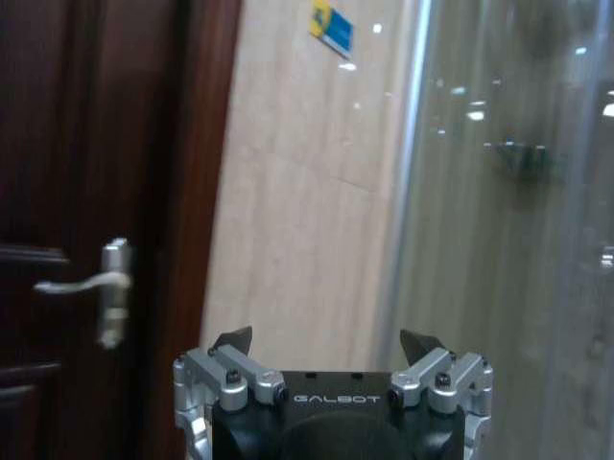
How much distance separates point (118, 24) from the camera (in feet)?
1.65

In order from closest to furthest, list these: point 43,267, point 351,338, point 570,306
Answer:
point 43,267 < point 570,306 < point 351,338

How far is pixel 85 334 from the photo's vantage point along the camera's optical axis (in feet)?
1.64

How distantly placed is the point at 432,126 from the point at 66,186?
80.1 centimetres

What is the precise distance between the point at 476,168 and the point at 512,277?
208mm

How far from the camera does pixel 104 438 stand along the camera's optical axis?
51.7cm

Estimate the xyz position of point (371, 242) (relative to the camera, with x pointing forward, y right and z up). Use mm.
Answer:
(797, 149, -20)

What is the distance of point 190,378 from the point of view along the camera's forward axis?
0.15 m

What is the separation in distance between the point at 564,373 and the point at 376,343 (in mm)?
382

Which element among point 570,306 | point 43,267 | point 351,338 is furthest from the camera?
point 351,338

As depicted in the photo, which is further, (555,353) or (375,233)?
(375,233)

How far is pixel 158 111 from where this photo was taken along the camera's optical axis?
0.54 metres

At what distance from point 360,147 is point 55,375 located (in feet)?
2.17

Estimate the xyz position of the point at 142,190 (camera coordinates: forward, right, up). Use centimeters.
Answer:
(53.6, -29.3, 5.5)

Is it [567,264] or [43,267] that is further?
[567,264]

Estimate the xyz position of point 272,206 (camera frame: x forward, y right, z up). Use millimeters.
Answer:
(607, -77, 38)

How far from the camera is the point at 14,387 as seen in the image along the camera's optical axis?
0.46 m

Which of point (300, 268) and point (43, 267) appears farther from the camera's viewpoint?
point (300, 268)

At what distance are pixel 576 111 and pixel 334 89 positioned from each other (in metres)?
0.47

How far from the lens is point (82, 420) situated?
1.647 ft

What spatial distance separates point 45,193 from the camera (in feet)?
1.53

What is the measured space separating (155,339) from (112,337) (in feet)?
0.28

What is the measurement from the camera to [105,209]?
20.00 inches
